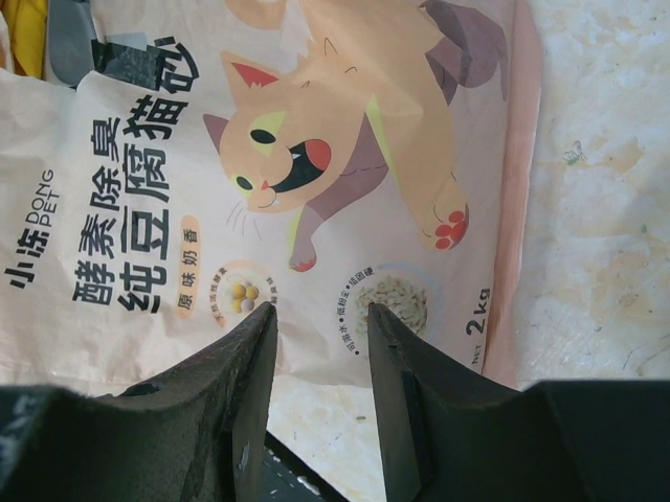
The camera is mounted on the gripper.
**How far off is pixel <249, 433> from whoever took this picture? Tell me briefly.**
The camera sees pixel <249, 433> at a depth of 9.4 cm.

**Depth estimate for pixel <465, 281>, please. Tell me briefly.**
Measured from the camera, pixel <465, 281> is 20.2 cm away.

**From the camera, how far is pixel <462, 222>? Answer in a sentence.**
As far as I can tell, pixel <462, 222> is 19.7 cm from the camera.

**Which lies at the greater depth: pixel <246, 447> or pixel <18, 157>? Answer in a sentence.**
Seen from the camera, of pixel <246, 447> and pixel <18, 157> the further one is pixel <18, 157>.

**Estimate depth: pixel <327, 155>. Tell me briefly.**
Pixel <327, 155> sits 18.8 cm from the camera.

